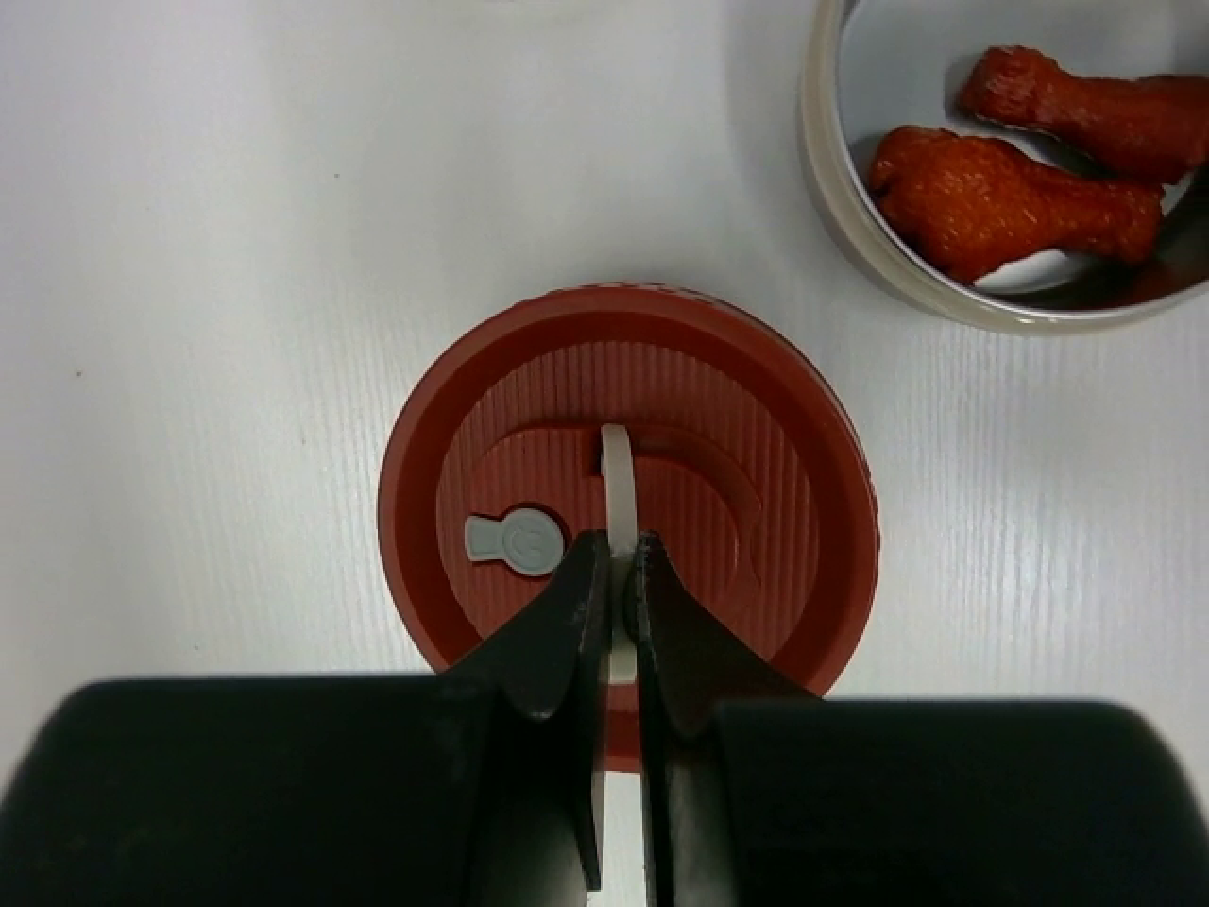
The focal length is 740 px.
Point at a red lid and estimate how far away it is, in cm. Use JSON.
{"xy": [749, 463], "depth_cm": 15.9}
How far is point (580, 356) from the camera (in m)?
0.159
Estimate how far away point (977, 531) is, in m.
0.220
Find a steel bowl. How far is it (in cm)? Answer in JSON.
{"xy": [888, 61], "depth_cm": 19.1}
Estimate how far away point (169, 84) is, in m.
0.228
